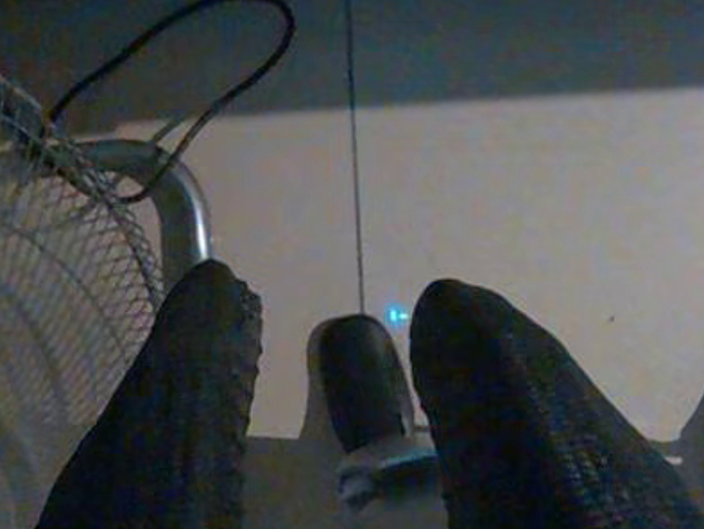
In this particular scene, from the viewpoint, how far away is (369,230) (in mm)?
640

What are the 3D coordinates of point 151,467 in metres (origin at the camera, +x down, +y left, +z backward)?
(0.018, 0.018, -0.063)

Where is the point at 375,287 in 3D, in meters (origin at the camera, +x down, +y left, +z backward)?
(0.021, -0.019, -0.641)

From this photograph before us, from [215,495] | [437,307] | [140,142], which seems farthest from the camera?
[140,142]

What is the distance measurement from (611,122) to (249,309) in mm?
610

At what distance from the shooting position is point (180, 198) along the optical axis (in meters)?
0.605

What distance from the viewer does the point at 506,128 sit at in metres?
0.642

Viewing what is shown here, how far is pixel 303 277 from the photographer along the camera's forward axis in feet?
2.093

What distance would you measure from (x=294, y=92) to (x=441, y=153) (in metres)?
0.137

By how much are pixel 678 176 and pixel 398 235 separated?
0.240 metres

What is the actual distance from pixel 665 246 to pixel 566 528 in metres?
0.634

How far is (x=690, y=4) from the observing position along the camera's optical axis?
0.644 m

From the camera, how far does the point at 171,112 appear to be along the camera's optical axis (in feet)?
2.052

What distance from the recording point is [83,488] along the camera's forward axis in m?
0.063

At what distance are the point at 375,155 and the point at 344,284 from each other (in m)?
0.115

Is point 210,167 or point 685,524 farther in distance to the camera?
point 210,167

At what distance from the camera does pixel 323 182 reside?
0.637 metres

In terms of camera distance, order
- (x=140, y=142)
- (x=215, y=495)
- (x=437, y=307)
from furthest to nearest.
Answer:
1. (x=140, y=142)
2. (x=437, y=307)
3. (x=215, y=495)

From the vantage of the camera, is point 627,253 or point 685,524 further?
point 627,253

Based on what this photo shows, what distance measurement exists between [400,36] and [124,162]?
0.260m

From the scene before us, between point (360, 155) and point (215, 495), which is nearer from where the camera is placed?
point (215, 495)

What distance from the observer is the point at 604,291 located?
646 mm

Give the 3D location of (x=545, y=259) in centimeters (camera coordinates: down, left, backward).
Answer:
(-0.4, -16.4, -64.5)
